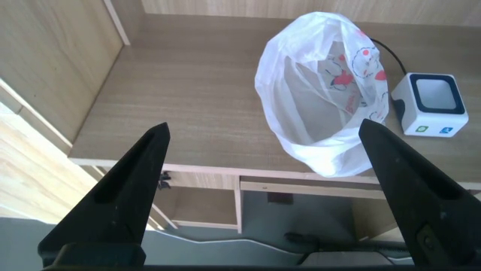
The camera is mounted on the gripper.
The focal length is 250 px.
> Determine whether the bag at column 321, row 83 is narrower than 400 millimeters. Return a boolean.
True
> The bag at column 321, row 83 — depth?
21.7 inches.
